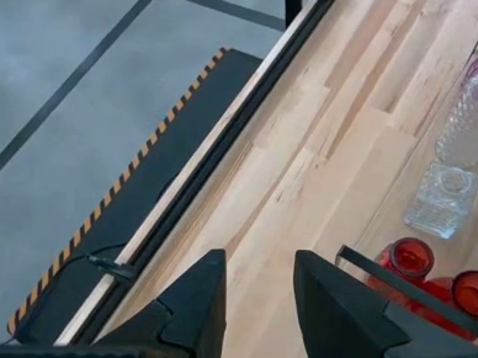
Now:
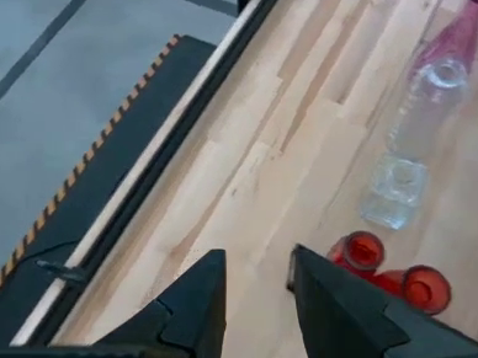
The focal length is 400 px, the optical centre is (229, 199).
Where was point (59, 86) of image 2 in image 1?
[109, 97]
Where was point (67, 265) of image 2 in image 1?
[116, 261]
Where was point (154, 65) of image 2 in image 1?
[200, 78]
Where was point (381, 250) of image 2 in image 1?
[430, 256]
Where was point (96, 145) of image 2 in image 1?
[142, 154]
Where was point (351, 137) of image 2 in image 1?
[399, 146]
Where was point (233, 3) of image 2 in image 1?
[280, 17]
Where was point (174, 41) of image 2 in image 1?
[219, 54]
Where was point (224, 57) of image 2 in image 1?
[271, 68]
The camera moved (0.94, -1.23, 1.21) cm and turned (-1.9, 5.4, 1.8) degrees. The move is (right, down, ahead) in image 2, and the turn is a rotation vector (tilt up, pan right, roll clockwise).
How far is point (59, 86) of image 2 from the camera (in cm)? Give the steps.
Match in image 1: (109, 97)
Lens distortion: small
Corrected for the turn = (109, 97) rotated by (1.9, -5.4, -1.8) degrees = (62, 84)
Disparity in x = 62 - 59 = 3 px, too small to triangulate
Depth ≈ 178.7 cm
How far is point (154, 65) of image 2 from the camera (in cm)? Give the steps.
Match in image 1: (200, 78)
Lens distortion: small
Corrected for the turn = (200, 78) rotated by (1.9, -5.4, -1.8) degrees = (157, 63)
Disparity in x = 157 - 154 = 3 px, too small to triangulate
Depth ≈ 177.0 cm
